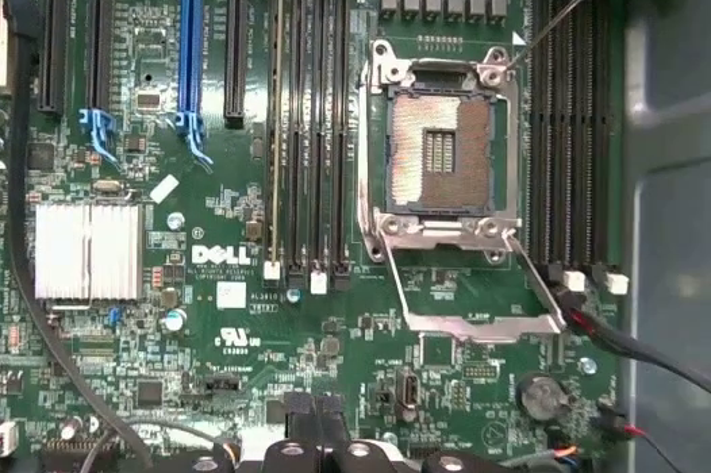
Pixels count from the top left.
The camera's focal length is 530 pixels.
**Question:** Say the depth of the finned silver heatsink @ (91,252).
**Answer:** The depth is 23 cm.

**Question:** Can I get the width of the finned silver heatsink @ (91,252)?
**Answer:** roughly 4 cm

